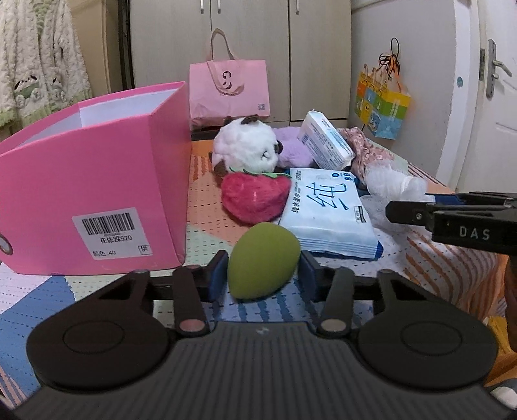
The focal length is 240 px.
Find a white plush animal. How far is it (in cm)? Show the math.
Location: (246, 143)
Opposite edges: (213, 147), (279, 142)
Size in the image = sqrt((279 - 213)^2 + (147 - 142)^2) = 66 px
Actual size: about 7.0 cm
Depth = focal length * actual size / size in the image = 240 * 7.0 / 66 = 25.5 cm
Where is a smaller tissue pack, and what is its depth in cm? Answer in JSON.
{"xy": [331, 152], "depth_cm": 26.2}
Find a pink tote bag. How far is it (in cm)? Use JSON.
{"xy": [230, 88], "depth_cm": 87.9}
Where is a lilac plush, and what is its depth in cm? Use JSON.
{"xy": [295, 155], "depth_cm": 28.7}
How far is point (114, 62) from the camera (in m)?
0.906
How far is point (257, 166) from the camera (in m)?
0.236
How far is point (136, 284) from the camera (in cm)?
8.2
